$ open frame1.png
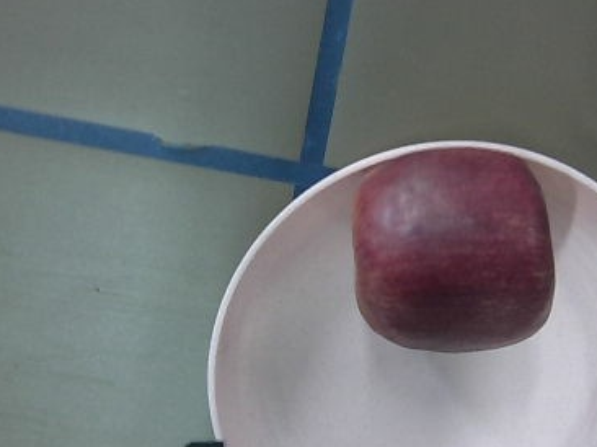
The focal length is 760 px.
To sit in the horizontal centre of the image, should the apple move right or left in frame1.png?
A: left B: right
A
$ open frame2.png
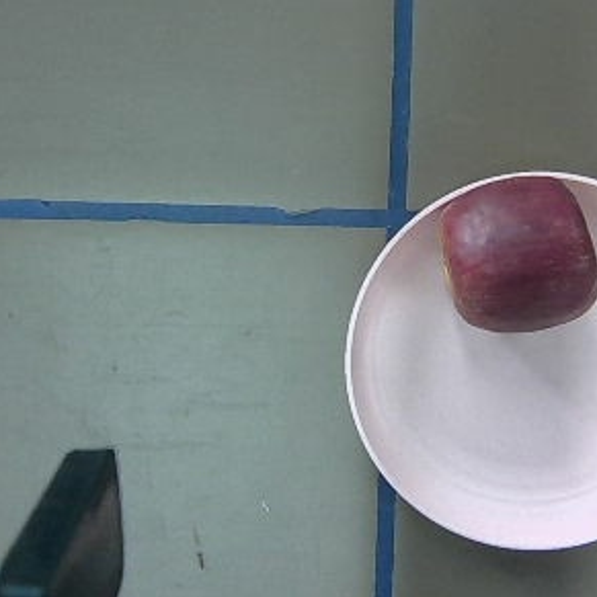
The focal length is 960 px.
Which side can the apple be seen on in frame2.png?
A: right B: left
A
